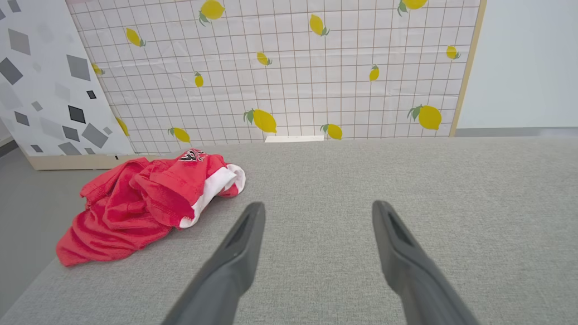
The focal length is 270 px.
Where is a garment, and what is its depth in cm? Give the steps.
Position in the image: (149, 197)
Edge pixels: (59, 241), (224, 162)
Size in pixels = √((224 − 59)² + (241 − 162)²) = 183 px
Real size ≈ 21.1 cm
Distance from the camera = focal length × real size / size in pixels = 270 × 21.1 / 183 = 31.1 cm
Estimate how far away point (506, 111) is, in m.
1.050
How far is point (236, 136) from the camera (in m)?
1.040
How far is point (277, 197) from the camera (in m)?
0.358
